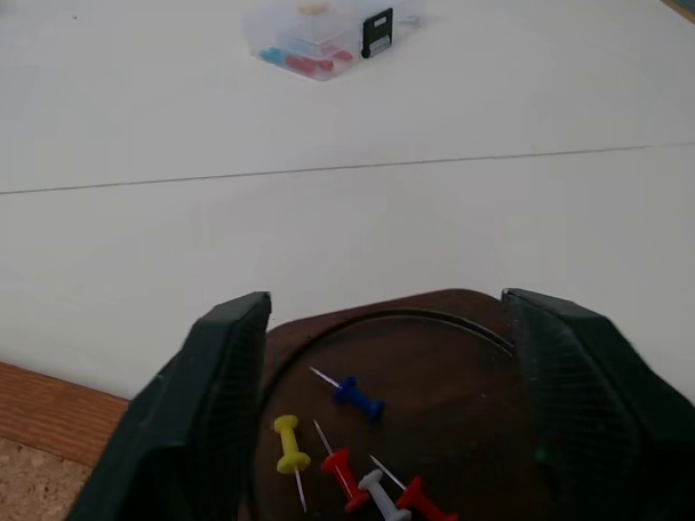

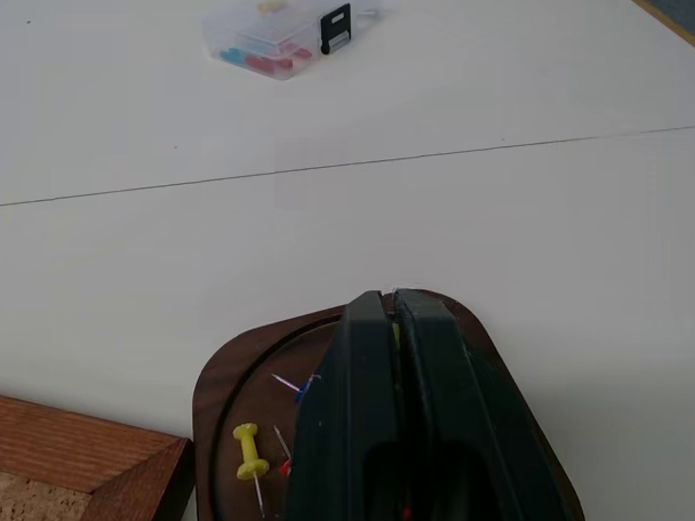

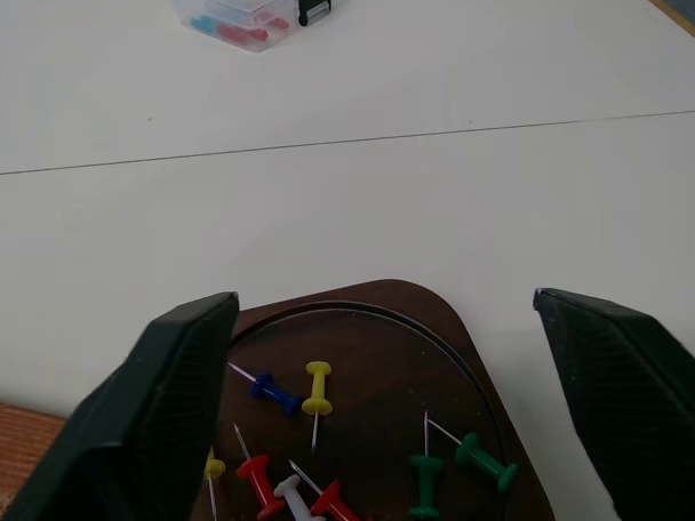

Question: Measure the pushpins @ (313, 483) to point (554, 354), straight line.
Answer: about 7 cm

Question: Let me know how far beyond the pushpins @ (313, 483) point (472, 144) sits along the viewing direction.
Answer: about 10 cm

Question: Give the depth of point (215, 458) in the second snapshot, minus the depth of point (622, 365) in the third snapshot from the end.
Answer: 6 cm

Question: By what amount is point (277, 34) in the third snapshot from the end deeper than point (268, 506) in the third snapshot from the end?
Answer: about 22 cm

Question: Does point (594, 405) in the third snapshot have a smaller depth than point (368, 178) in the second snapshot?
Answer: yep

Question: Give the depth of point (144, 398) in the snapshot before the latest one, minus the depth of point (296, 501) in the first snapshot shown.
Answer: 3 cm

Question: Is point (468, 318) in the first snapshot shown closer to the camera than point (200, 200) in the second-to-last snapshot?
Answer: yep

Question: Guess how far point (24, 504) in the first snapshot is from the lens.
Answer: about 12 cm

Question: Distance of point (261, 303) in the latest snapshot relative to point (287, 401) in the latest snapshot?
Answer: about 4 cm

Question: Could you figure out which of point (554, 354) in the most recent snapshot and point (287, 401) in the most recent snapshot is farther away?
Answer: point (287, 401) in the most recent snapshot

